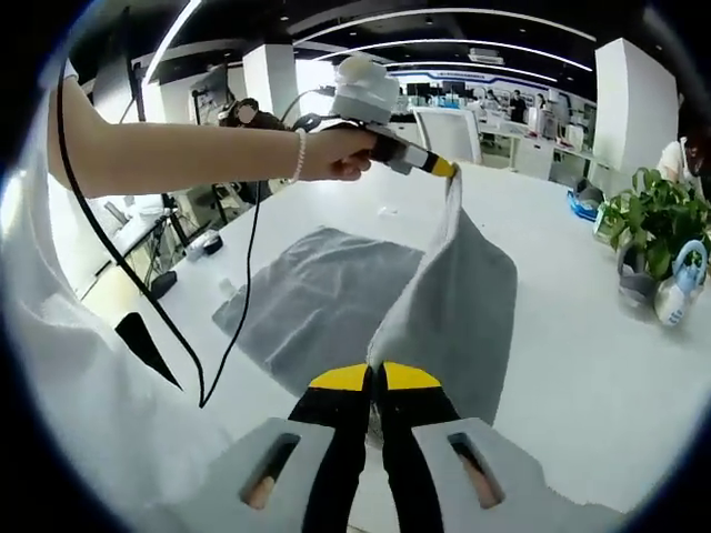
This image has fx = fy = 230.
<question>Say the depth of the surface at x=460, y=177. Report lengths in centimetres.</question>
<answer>28.6 centimeters</answer>
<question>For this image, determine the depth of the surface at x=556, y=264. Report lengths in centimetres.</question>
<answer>38.3 centimeters</answer>
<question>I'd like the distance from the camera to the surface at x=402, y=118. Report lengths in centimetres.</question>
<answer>261.8 centimeters</answer>
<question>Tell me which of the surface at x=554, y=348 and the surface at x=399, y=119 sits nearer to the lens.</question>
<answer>the surface at x=554, y=348</answer>
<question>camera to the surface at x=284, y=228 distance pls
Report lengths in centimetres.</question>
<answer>58.5 centimeters</answer>
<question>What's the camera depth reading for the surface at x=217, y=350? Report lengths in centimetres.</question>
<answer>30.0 centimeters</answer>
